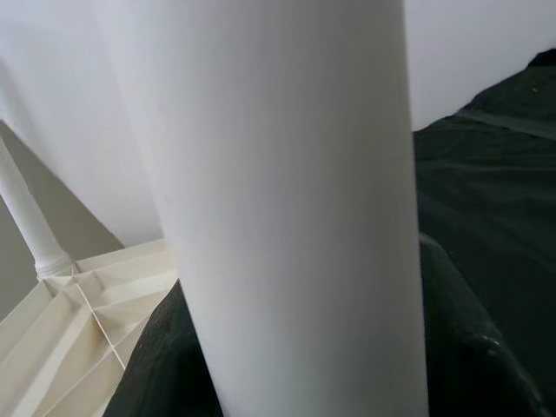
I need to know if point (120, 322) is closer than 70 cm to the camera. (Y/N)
Y

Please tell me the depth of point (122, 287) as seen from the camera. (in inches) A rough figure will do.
That's 14 in.

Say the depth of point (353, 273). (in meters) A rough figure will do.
The depth is 0.06 m.

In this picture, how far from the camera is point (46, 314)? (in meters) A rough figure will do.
Estimated at 0.31 m.

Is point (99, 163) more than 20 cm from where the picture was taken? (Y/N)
Y

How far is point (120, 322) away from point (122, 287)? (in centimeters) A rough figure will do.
They're about 3 cm apart.

